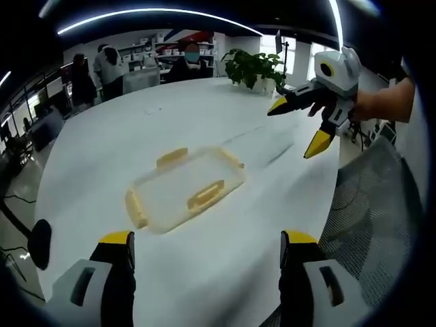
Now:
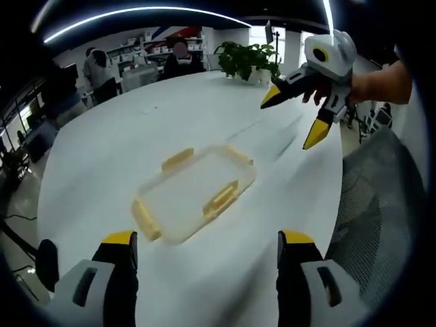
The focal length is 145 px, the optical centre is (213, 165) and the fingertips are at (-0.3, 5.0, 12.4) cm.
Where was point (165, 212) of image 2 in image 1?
[154, 203]
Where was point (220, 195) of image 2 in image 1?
[204, 191]
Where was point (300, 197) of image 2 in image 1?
[288, 203]
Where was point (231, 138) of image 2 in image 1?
[226, 142]
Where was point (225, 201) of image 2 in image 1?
[210, 199]
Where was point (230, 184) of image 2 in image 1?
[216, 183]
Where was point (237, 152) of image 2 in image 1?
[229, 155]
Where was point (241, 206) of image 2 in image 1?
[226, 205]
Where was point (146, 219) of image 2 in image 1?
[137, 208]
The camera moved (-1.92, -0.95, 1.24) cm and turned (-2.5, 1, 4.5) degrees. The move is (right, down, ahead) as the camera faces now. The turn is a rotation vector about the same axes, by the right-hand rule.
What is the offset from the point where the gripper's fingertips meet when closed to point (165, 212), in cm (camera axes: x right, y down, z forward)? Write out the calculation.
Same point in image 1: (154, 203)
Lens distortion: too large to triangulate
Depth ≈ 18.4 cm
Right of the camera ≈ -6.7 cm
Down from the camera ≈ 6.4 cm
Offset = (right, down, depth) - fingertips = (-6.7, 6.4, 18.4) - (-0.3, 5.0, 12.4) = (-6.4, 1.4, 6.0) cm
Is that point where the fingertips would close? no
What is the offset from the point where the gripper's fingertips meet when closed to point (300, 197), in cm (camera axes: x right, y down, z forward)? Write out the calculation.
Same point in image 1: (288, 203)
Lens distortion: too large to triangulate
Depth ≈ 19.6 cm
Right of the camera ≈ 13.7 cm
Down from the camera ≈ 5.1 cm
Offset = (right, down, depth) - fingertips = (13.7, 5.1, 19.6) - (-0.3, 5.0, 12.4) = (14.0, 0.1, 7.2) cm
Is that point where the fingertips would close? no
